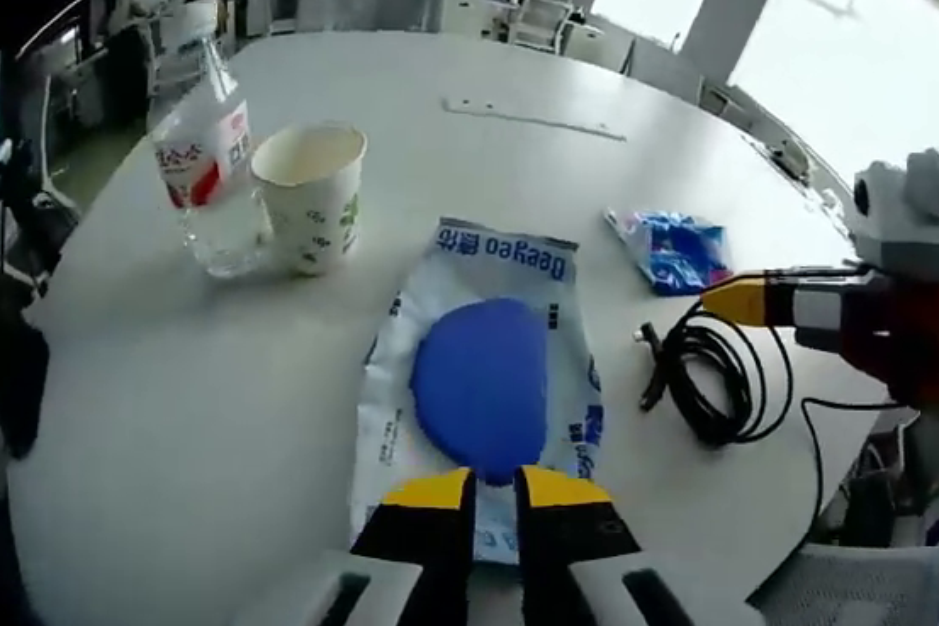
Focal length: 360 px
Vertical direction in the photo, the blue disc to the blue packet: up.
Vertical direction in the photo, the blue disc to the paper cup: up.
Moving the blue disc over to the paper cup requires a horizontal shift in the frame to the left.
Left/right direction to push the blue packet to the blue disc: left.
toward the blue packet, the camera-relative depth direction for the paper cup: farther
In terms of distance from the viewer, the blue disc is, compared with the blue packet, closer.
